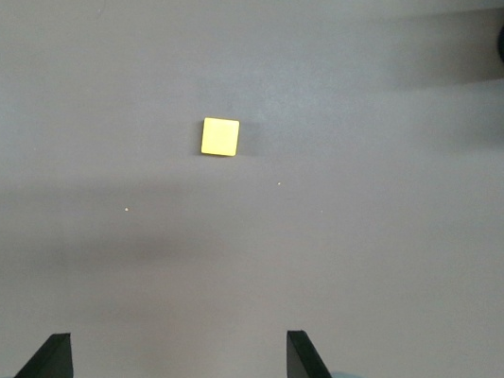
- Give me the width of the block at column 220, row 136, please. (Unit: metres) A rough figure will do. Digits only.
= 0.05
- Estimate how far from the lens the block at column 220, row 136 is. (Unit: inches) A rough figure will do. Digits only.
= 20
